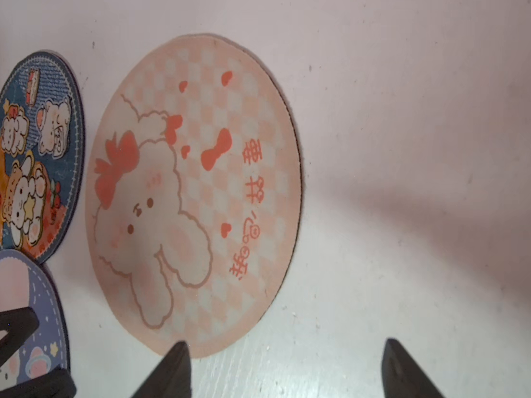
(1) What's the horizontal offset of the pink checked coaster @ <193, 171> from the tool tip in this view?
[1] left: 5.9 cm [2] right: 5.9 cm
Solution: [1] left: 5.9 cm
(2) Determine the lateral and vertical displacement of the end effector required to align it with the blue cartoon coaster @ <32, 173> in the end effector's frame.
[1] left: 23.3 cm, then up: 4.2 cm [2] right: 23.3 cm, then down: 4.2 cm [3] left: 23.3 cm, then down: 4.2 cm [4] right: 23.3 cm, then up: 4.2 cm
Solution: [3] left: 23.3 cm, then down: 4.2 cm
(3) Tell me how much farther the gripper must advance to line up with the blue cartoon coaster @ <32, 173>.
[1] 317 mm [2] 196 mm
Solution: [2] 196 mm
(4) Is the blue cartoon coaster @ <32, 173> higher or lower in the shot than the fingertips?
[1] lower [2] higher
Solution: [2] higher
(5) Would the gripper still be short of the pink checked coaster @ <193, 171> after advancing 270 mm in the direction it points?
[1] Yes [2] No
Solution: [2] No
